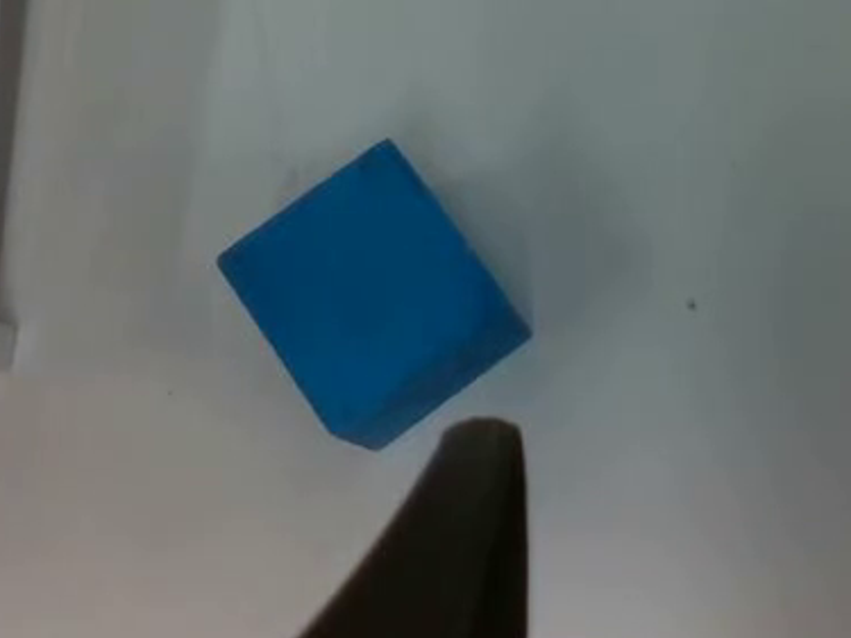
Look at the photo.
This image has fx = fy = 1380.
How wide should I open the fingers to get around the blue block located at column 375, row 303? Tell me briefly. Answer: Best guess: 4.7 centimeters.
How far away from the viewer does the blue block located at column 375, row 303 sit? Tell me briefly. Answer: Close to 30.7 centimeters.
